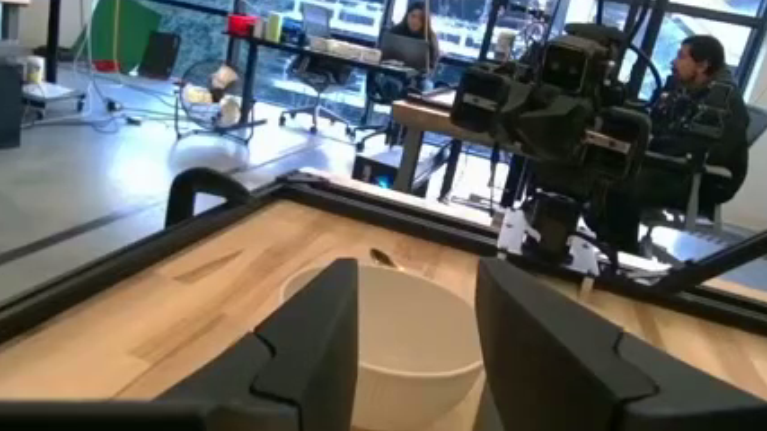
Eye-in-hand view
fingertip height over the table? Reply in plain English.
I'd estimate 21.8 cm.
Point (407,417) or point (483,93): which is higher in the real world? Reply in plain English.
Point (483,93) is higher.
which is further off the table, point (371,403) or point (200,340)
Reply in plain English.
Point (371,403) is higher.
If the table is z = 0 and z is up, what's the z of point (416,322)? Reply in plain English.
Its height is 3.7 cm.
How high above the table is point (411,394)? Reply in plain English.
It's 4.9 cm up.
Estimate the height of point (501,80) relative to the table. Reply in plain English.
It's 22.6 cm up.
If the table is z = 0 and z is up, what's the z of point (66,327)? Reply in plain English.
It's 0.0 cm up.
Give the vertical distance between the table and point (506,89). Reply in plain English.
Its height is 21.9 cm.
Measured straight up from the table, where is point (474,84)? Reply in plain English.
It's 21.7 cm up.
